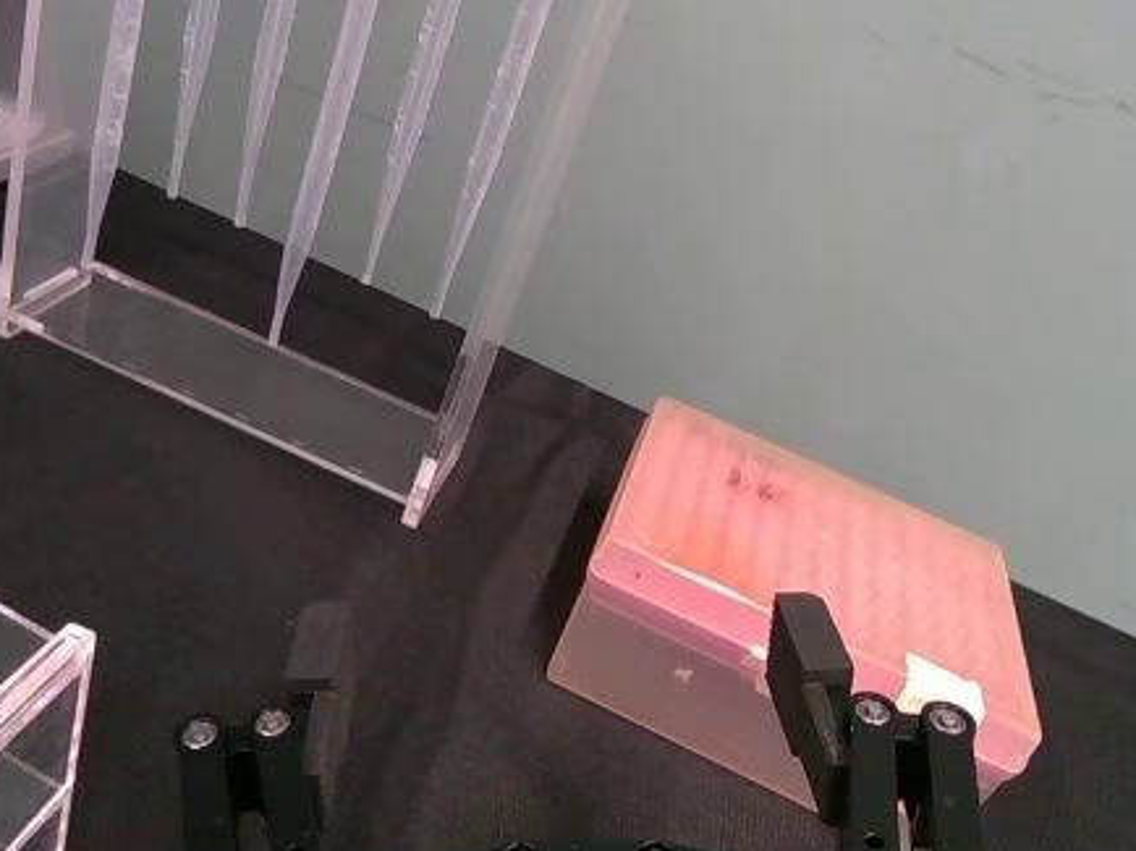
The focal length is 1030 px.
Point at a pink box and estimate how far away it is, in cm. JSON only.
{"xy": [723, 522], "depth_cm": 28.7}
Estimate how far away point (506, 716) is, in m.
0.28
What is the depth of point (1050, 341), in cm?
66.3
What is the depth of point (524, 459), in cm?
37.1
